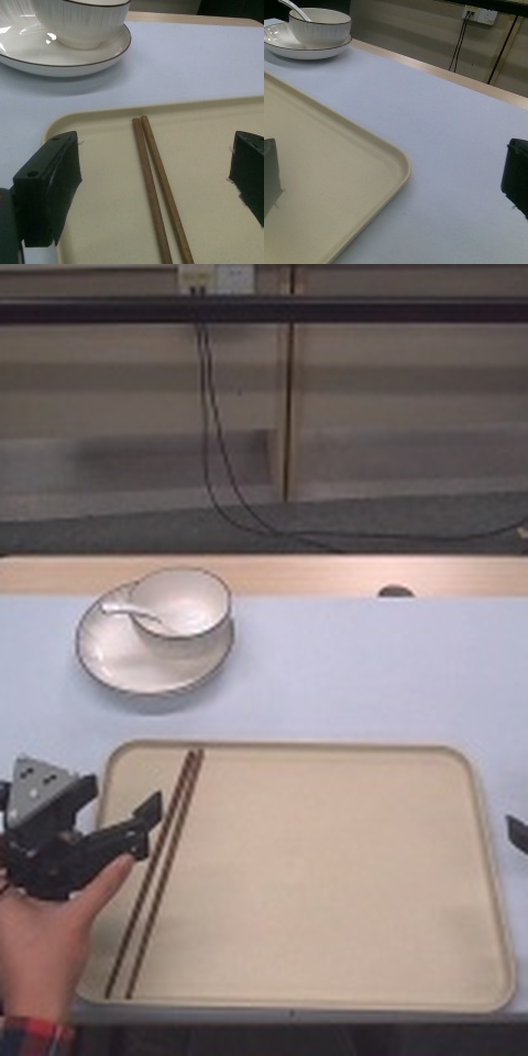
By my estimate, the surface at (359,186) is 22.3 cm from the camera.
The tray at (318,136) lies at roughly 26.5 cm from the camera.
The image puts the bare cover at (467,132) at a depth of 32.7 cm.
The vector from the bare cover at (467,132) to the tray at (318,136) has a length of 19.1 cm.
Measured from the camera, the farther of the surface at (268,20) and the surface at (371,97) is the surface at (268,20).
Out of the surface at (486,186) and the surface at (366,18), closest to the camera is the surface at (486,186).
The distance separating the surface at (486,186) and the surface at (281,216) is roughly 19.9 cm.
